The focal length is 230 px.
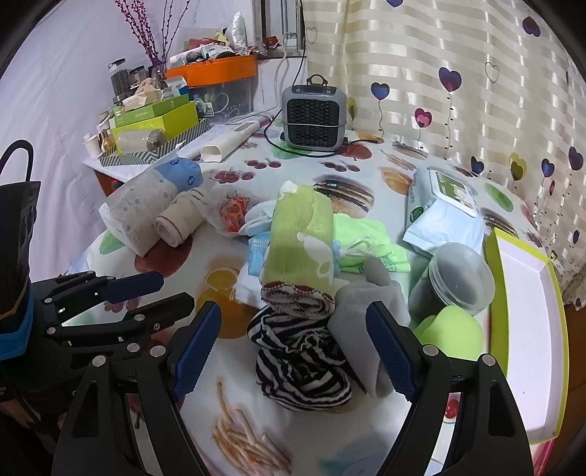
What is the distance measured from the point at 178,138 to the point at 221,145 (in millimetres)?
200

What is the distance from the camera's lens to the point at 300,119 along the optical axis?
0.36 metres

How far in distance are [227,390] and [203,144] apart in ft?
1.75

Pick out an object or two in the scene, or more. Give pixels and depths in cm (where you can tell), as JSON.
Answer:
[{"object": "grey cloth", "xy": [370, 297]}, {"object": "green ball", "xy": [454, 333], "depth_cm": 11.2}, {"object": "rolled green towel", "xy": [300, 249], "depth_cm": 15.1}, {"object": "wipes pack", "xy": [443, 209], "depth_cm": 19.6}, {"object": "green-rimmed white tray", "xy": [527, 293]}, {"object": "clear lidded jar", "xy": [458, 278]}]

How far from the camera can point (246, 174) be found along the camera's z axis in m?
0.36

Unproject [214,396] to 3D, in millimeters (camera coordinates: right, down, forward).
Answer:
(-61, 120, 143)

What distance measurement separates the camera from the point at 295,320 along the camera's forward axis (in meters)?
0.16

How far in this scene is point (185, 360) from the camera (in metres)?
0.07

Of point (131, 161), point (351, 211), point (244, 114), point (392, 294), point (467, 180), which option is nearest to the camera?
point (392, 294)

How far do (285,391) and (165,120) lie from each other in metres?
0.60

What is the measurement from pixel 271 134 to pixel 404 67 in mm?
374

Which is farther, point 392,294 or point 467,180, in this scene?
point 467,180

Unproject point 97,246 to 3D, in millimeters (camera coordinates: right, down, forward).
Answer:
(-306, 2, 257)

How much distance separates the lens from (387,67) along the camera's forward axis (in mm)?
372

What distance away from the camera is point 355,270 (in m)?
0.22

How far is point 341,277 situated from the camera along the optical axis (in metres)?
0.22

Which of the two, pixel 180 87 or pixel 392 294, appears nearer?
pixel 392 294

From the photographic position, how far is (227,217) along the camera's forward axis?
25.2cm
